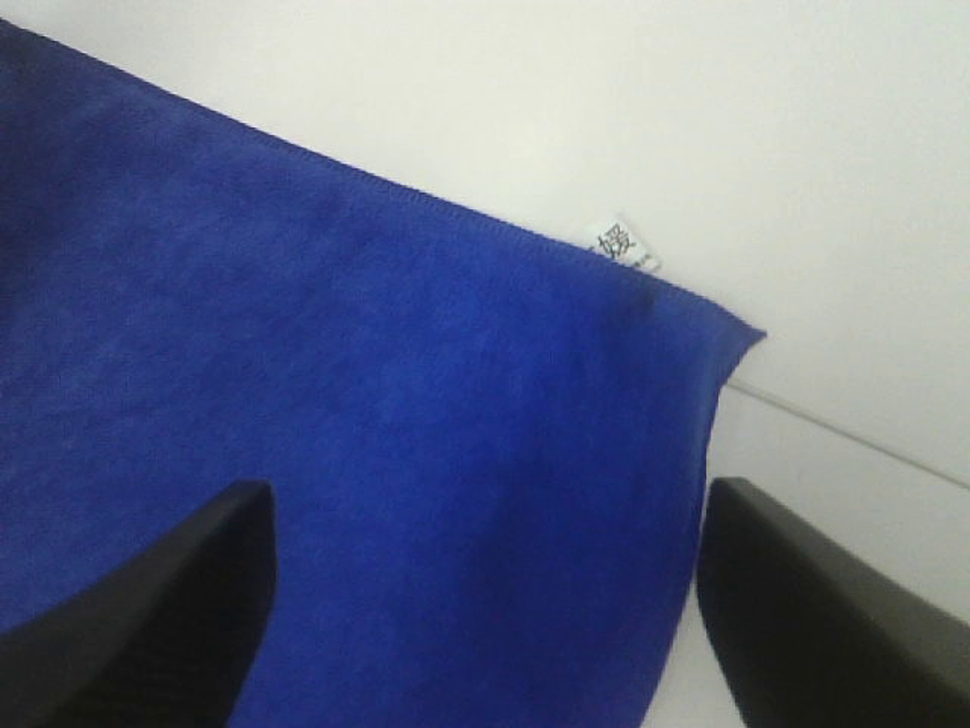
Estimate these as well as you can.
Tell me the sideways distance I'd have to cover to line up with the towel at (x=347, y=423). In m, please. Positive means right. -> -0.041
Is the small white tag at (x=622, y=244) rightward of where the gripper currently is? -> Yes.
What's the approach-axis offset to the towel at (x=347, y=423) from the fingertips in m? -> 0.114
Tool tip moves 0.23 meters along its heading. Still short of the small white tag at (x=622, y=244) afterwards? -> No.
